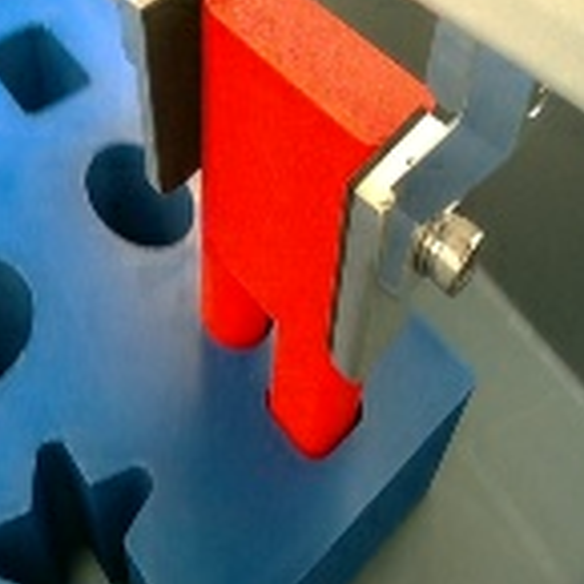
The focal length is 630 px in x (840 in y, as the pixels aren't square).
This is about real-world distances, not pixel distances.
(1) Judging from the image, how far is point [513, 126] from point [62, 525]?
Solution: 15.2 cm
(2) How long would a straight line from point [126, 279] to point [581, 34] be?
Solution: 14.5 cm
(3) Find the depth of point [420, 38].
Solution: 29.1 cm
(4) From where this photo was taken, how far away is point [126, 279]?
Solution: 19.1 cm
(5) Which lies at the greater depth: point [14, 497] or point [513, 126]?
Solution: Point [14, 497]
